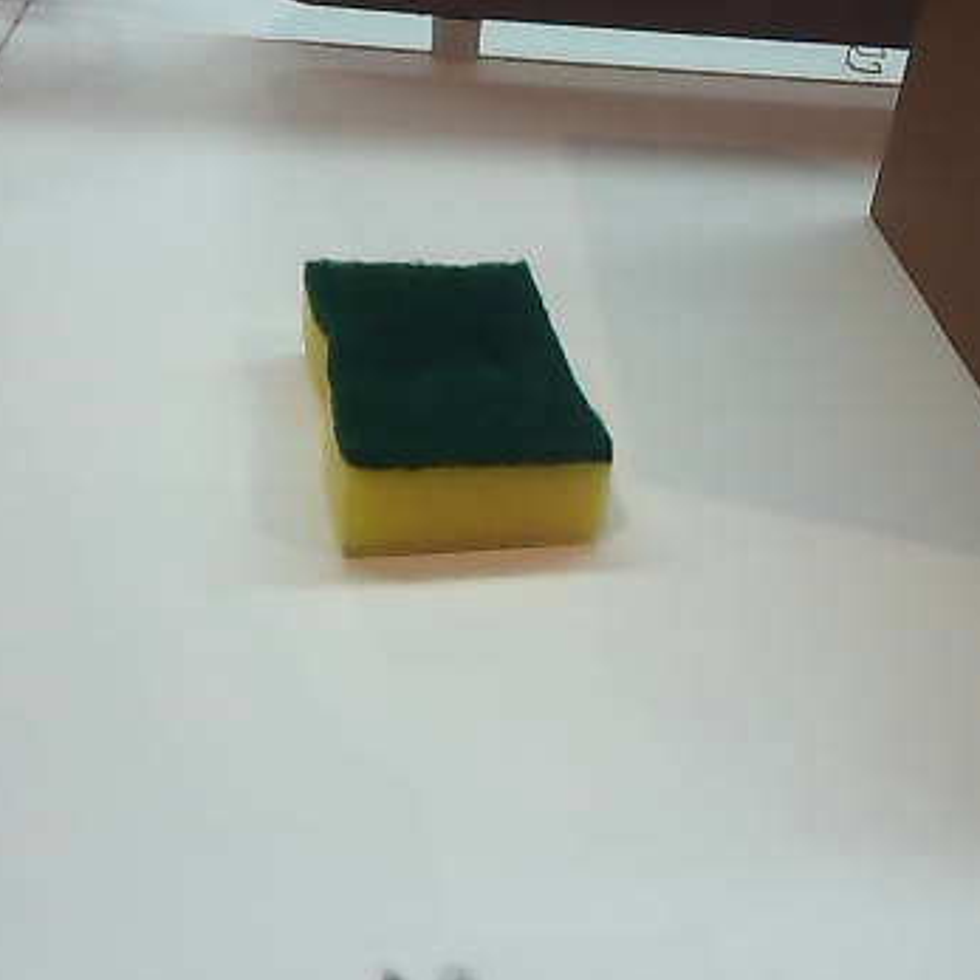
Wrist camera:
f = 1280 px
> How much jaw opening does the sponge require? Tell me briefly.
The sponge measures 7.0 cm across.
